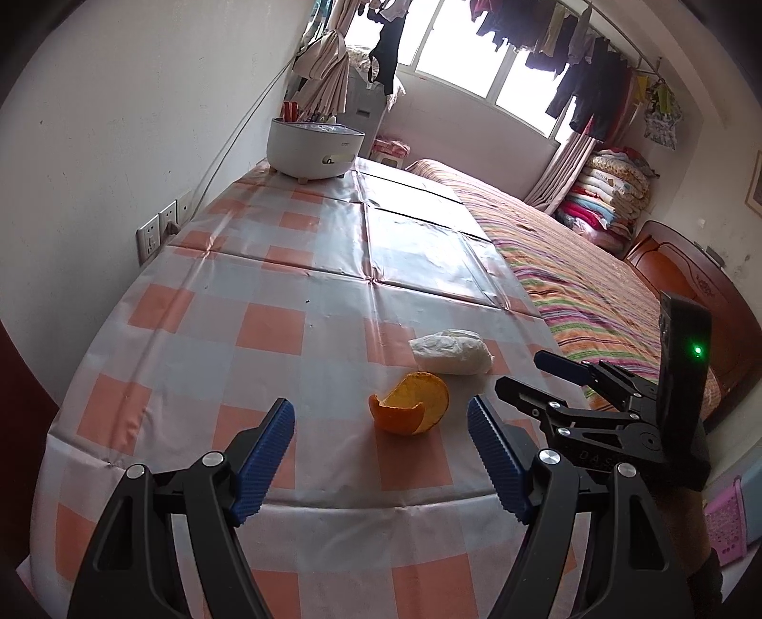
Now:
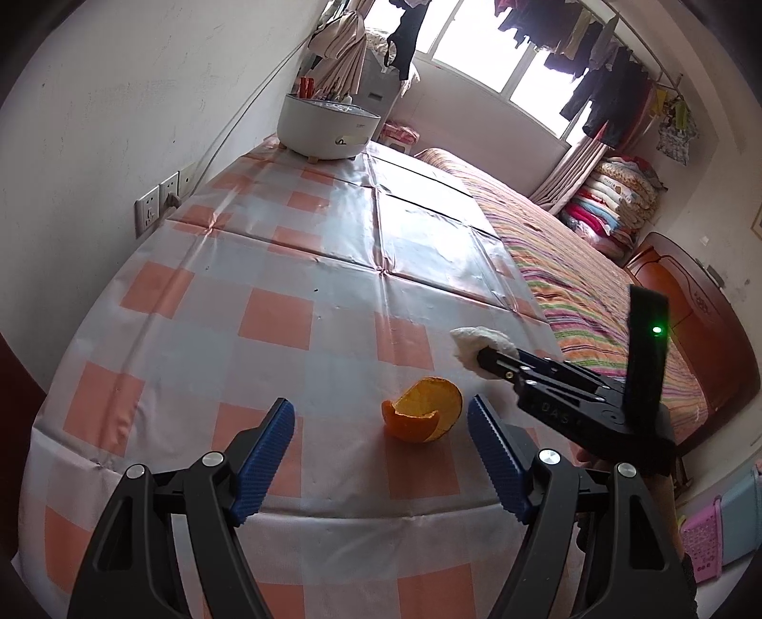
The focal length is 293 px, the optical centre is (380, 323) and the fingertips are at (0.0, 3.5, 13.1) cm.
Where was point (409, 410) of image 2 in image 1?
[396, 403]
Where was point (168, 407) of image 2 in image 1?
[173, 411]
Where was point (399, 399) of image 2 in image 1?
[387, 396]
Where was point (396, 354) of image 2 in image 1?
[386, 355]
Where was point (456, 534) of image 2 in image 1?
[450, 524]
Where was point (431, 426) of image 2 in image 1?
[417, 417]
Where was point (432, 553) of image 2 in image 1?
[427, 543]
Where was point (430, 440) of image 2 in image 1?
[419, 432]
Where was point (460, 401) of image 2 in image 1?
[446, 394]
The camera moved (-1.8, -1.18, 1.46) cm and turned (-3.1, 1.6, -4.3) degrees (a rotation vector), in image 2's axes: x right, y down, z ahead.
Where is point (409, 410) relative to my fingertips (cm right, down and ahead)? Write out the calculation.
Match in image 1: (396, 403)
Lens distortion: small
With the camera's turn undone = (396, 403) rotated by (3.1, -1.6, 4.3) degrees = (382, 387)
Disparity in x = 382 − 409 = -27 px
Pixels from centre = 382 − 380 = 2 px
Depth = (focal length × move right − pixels from centre × move ahead) / disparity = (293 × (-1.8) − 2 × 1.46) / (-27) = (-527.4 − 2.92) / (-27) = -530.32 / (-27) = 19.6 cm
Right of the camera ≈ 2.0 cm
Down from the camera ≈ 6.0 cm
From the fingertips = (right, down, depth) − fingertips = (2.0, 6.0, 19.6) − (0.0, 3.5, 13.1) = (2.0, 2.5, 6.5) cm
If I closed now, would that point be between the fingertips? no
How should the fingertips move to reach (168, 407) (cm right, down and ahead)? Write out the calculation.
Match in image 1: (173, 411)
Lens distortion: too large to triangulate
Depth ≈ 14.3 cm
Right of the camera ≈ -13.4 cm
Down from the camera ≈ 5.3 cm
From the fingertips = (right, down, depth) − fingertips = (-13.4, 5.3, 14.3) − (0.0, 3.5, 13.1) = (-13.4, 1.8, 1.2) cm
If I closed now, would that point be between the fingertips? no
